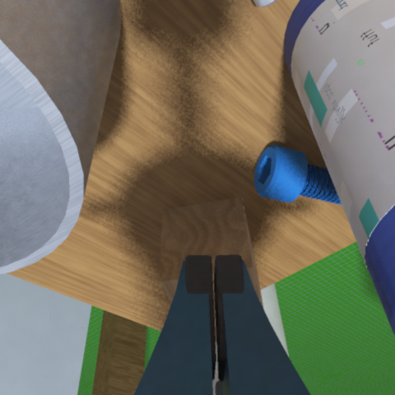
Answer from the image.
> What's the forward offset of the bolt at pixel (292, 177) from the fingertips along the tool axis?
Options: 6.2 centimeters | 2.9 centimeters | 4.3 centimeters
6.2 centimeters
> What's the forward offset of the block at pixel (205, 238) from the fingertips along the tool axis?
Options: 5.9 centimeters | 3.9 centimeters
5.9 centimeters
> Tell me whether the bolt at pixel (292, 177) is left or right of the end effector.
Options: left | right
right
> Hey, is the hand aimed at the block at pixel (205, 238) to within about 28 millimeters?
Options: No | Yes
No
